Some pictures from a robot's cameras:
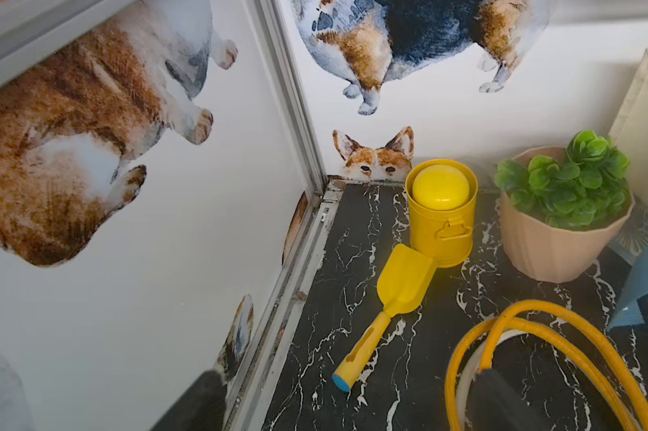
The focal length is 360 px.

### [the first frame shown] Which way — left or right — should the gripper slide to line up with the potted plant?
right

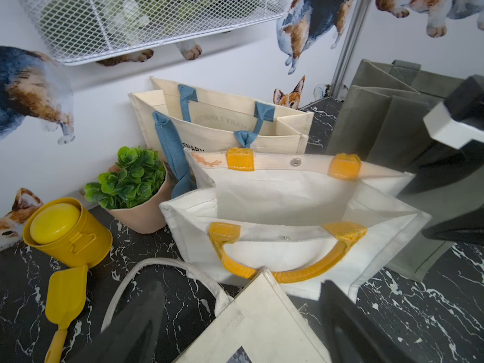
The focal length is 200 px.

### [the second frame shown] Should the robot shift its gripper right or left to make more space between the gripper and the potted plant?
right

